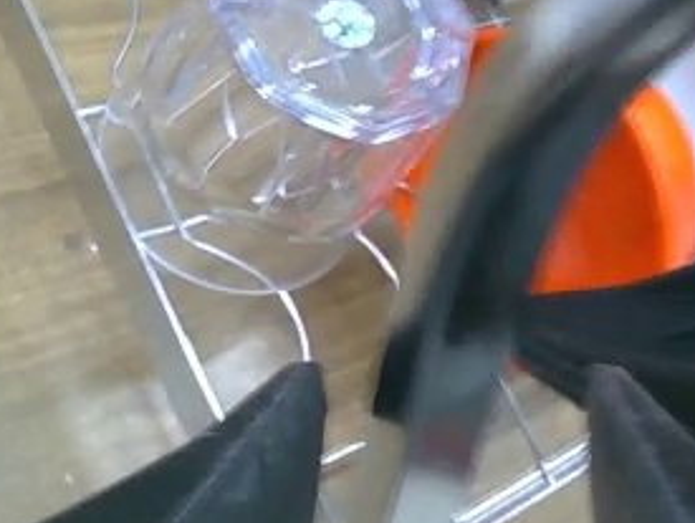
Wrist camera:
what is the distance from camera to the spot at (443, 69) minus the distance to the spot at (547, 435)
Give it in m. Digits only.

-0.132

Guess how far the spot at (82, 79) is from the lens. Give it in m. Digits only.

0.361

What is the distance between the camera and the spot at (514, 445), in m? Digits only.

0.377

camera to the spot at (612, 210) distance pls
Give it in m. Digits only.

0.282

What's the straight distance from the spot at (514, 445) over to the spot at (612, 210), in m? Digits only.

0.128

